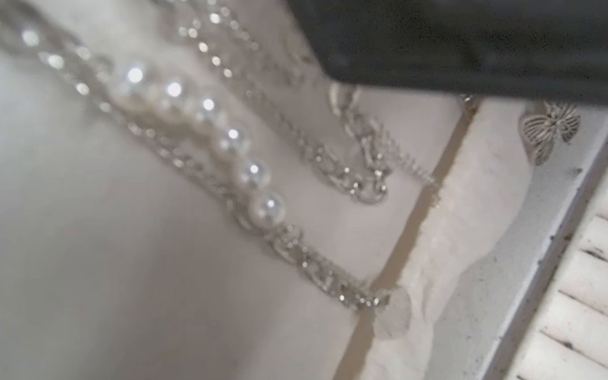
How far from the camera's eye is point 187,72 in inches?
2.48

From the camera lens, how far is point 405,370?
0.117 meters

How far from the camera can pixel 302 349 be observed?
0.093 m

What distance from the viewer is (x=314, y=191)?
0.084 m

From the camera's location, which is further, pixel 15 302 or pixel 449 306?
pixel 449 306

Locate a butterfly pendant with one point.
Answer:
(551, 130)

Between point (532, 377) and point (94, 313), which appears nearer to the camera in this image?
point (94, 313)

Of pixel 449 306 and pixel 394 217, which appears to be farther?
pixel 449 306

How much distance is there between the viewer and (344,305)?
9.9 cm

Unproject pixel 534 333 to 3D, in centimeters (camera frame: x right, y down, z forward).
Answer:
(7.4, 4.3, 13.5)

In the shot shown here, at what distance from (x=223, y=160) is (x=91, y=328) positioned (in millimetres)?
30

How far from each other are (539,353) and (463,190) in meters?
0.060

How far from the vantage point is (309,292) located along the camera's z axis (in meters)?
0.091

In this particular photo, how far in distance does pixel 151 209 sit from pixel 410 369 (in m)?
0.088

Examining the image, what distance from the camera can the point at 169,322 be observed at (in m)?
0.071

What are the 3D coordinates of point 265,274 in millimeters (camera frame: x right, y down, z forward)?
(-7, 15, 81)

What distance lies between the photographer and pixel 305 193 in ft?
0.271
